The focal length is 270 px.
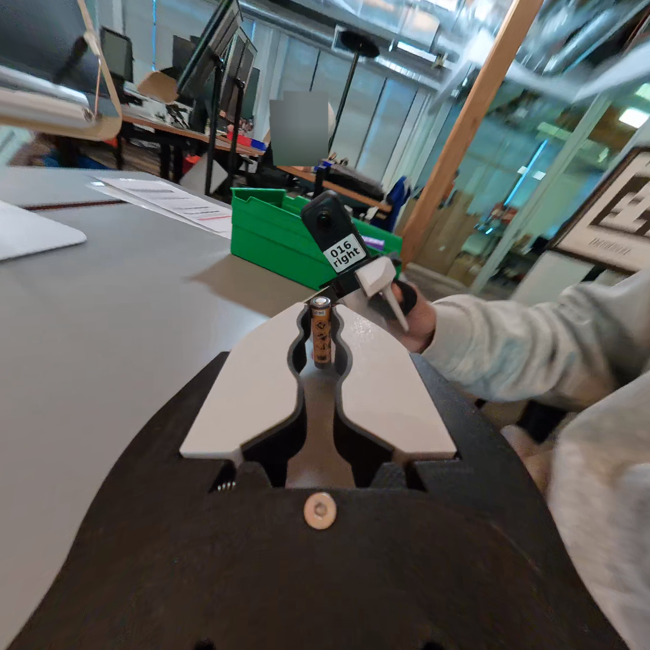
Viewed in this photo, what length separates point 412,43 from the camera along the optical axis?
403.3 centimetres

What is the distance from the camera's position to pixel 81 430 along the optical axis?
0.16 metres

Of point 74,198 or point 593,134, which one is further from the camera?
point 593,134

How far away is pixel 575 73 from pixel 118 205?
483.6 cm

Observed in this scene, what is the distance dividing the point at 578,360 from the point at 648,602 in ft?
0.74

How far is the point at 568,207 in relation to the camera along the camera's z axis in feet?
11.97

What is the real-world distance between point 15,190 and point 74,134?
0.22m

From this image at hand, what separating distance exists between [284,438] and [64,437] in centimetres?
17.1

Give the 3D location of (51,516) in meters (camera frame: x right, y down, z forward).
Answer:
(-0.129, 0.091, 0.129)

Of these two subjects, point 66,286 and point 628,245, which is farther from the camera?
point 628,245

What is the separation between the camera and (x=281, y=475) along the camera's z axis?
0.593 feet

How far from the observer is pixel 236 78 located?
1.19 meters

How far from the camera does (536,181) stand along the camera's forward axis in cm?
445.3

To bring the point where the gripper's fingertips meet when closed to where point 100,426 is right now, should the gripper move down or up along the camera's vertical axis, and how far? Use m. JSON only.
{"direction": "down", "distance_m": 0.072}

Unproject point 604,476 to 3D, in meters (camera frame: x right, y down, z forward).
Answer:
(0.246, 0.133, 0.240)

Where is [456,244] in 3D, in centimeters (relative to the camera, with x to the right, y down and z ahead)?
(204.5, -124.8, 425.2)

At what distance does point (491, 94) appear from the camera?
2.22 metres

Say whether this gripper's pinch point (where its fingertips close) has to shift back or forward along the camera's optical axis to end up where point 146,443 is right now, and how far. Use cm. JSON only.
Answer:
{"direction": "back", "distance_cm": 7.9}

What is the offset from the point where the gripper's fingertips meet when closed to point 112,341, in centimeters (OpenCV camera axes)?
(-17.5, 2.3, 8.3)

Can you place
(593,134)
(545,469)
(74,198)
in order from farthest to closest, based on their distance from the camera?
1. (593,134)
2. (74,198)
3. (545,469)

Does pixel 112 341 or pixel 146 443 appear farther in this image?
pixel 112 341

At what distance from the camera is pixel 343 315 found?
0.378 feet

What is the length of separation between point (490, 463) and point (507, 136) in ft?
20.59

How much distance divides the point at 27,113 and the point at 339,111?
3213mm

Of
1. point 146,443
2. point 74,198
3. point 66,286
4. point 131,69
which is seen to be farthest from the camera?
point 131,69

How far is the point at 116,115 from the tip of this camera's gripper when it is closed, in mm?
376

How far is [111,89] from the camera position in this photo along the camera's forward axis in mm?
314
